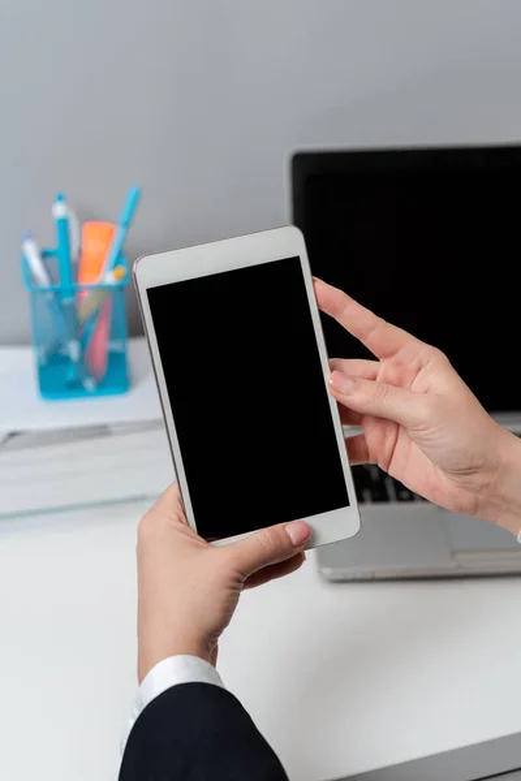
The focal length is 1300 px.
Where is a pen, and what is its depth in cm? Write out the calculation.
Location: (68, 287)
Endpoints: (60, 193), (86, 388)
Apparent span = sqrt((86 - 60)**2 + (388 - 193)**2) = 197 px
Physical span ~ 14.9 cm
Depth = focal length * physical span / apparent span = 1300 * 14.9 / 197 = 98.3 cm
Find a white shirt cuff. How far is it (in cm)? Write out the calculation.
Location: (169, 680)
Endpoints: (121, 742), (203, 660)
Apparent span = sqrt((203 - 121)**2 + (742 - 660)**2) = 116 px
Physical span ~ 6.5 cm
Depth = focal length * physical span / apparent span = 1300 * 6.5 / 116 = 72.8 cm
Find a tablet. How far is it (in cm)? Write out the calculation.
Location: (246, 388)
Endpoints: (210, 245), (309, 544)
Apparent span = sqrt((309 - 210)**2 + (544 - 245)**2) = 315 px
Physical span ~ 19.7 cm
Depth = focal length * physical span / apparent span = 1300 * 19.7 / 315 = 81.3 cm
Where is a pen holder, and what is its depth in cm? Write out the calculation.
Location: (80, 336)
Endpoints: (51, 250), (89, 397)
Apparent span = sqrt((89 - 51)**2 + (397 - 250)**2) = 152 px
Physical span ~ 11.9 cm
Depth = focal length * physical span / apparent span = 1300 * 11.9 / 152 = 101.8 cm
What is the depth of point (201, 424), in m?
0.810
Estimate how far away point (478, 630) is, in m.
0.852
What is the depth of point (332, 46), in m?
1.035
